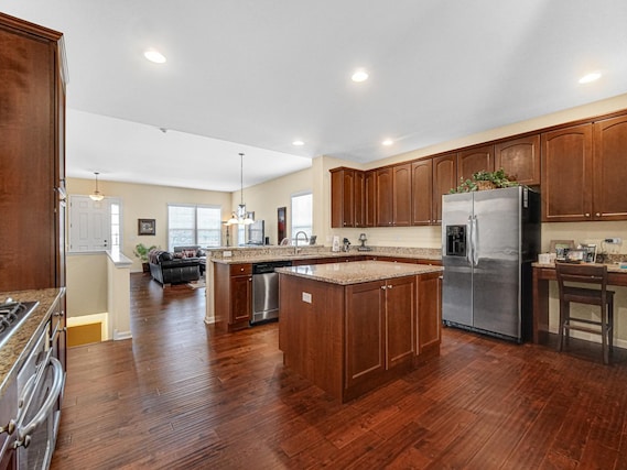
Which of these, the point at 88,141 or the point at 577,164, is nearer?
the point at 577,164

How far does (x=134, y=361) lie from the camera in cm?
287

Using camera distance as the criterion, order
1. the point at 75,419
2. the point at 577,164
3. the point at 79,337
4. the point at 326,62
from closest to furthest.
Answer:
the point at 75,419 → the point at 326,62 → the point at 577,164 → the point at 79,337

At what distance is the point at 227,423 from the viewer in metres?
1.92

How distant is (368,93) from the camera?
301 centimetres

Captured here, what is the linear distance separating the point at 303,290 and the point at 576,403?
2.14 metres

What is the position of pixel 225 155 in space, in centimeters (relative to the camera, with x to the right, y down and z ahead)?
(-175, -160, 604)

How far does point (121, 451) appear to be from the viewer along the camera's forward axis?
5.56ft

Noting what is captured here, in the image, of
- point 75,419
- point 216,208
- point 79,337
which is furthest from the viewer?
point 216,208

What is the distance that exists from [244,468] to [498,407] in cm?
171

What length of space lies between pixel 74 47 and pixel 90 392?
2.61 meters

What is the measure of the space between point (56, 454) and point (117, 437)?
271mm

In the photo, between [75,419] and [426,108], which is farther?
[426,108]

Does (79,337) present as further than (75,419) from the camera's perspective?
Yes

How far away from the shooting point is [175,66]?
2.57m

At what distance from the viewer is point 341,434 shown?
179 centimetres

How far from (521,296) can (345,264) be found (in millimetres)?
1980

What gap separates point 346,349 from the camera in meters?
2.14

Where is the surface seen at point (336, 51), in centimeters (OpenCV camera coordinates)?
(19, -144, 232)

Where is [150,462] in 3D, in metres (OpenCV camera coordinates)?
(-0.86, 1.20, 1.61)

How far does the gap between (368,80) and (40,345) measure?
9.55 ft

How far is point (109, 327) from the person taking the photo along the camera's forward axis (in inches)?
146

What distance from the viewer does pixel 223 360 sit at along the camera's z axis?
2888mm
